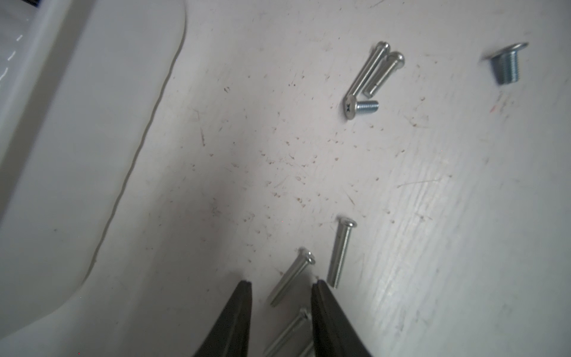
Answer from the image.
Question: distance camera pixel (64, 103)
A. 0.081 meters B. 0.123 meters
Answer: A

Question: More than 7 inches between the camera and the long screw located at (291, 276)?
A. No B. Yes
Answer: A

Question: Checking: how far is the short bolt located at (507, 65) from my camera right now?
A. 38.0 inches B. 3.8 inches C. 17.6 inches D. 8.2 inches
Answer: B

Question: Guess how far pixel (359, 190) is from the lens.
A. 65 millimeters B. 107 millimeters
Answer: B

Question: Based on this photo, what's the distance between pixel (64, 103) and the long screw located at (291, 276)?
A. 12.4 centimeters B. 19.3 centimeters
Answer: A

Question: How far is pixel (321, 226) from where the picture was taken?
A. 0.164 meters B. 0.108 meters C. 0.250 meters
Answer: B

